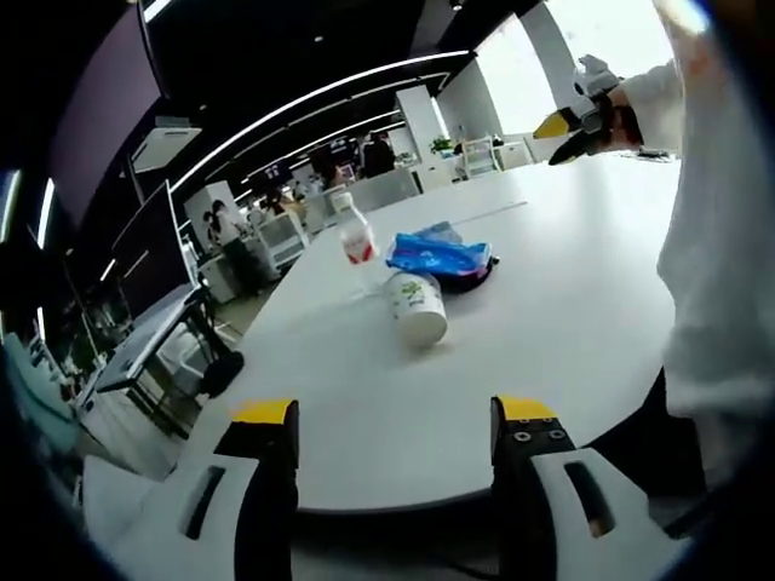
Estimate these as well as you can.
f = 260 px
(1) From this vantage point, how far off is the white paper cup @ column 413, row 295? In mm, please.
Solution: 281 millimeters
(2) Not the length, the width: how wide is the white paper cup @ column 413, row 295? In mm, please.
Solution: 56 millimeters
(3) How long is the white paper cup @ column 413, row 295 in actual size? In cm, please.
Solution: 9.1 centimeters
